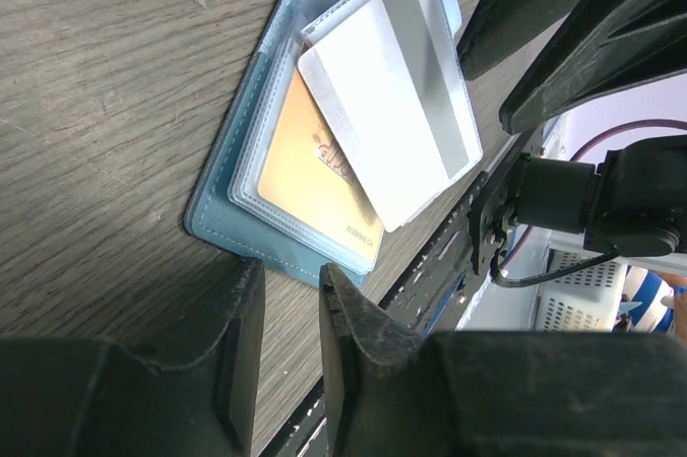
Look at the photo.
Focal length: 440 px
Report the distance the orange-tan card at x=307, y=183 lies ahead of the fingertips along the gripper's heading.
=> Roughly 2.1 centimeters ahead of the tips.
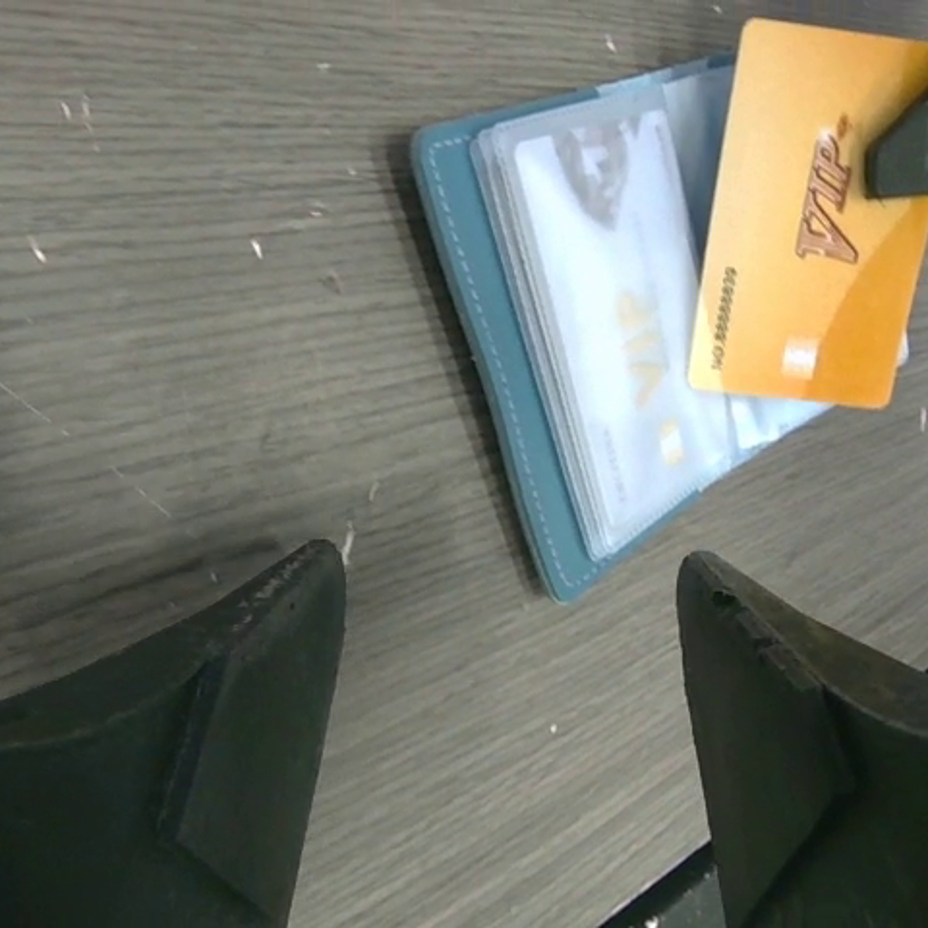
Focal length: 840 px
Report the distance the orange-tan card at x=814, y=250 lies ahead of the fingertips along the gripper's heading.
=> Roughly 8.8 centimeters ahead of the tips.
